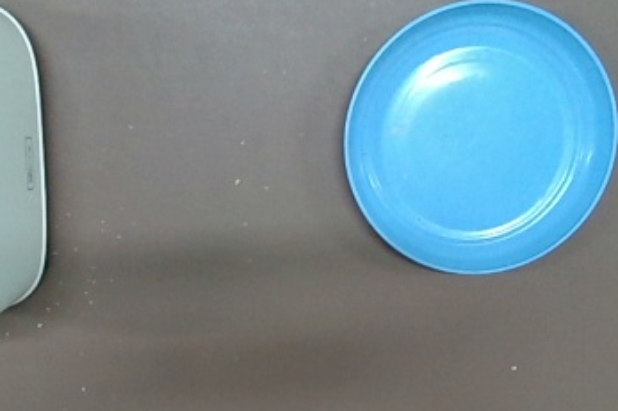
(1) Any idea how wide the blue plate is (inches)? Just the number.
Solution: 7.8
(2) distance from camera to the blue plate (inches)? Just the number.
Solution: 20.4
